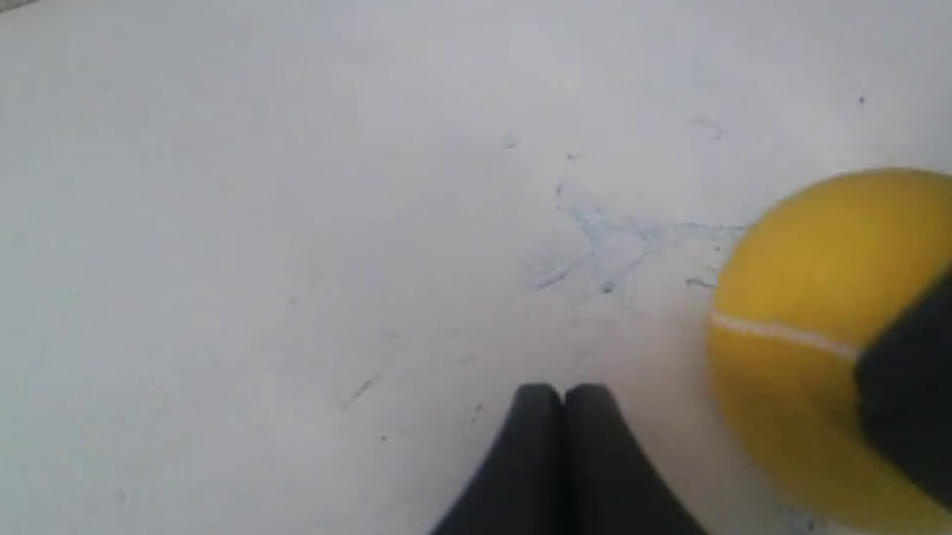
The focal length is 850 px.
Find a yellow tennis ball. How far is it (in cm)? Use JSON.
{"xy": [837, 259], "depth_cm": 11.5}
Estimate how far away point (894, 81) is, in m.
0.213
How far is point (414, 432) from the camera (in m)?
0.139
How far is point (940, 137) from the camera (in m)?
0.206
